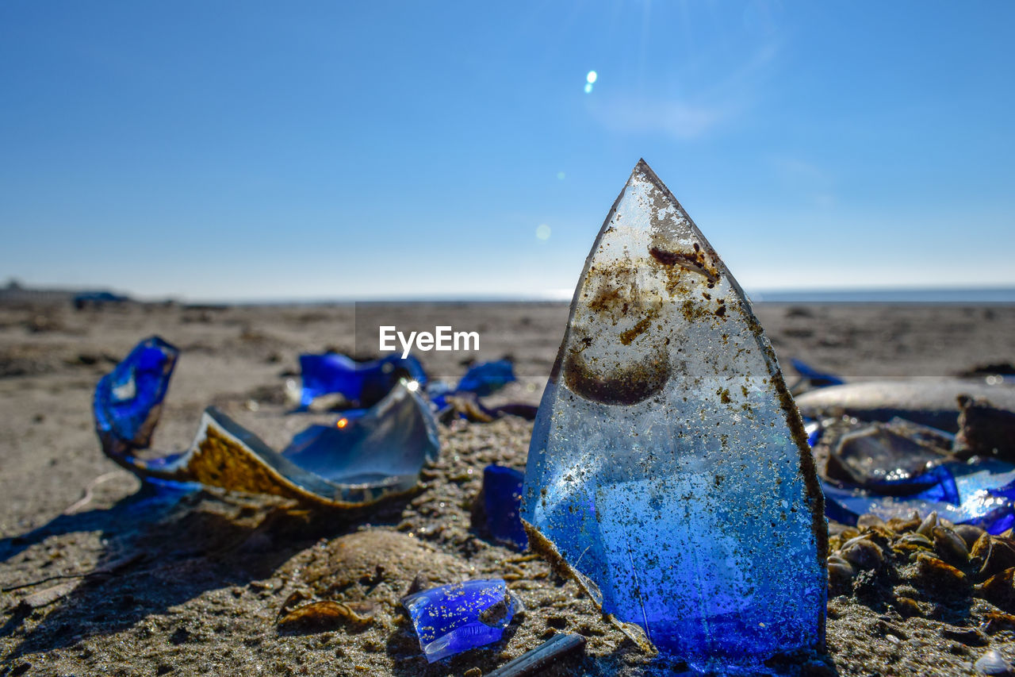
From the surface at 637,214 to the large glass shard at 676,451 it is 0.04 metres.
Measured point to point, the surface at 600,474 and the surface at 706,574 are 0.02 metres apart.
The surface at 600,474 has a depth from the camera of 0.11 metres.
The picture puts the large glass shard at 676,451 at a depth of 0.11 metres.
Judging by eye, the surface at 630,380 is 0.12 metres from the camera.
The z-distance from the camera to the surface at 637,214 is 0.12 metres.
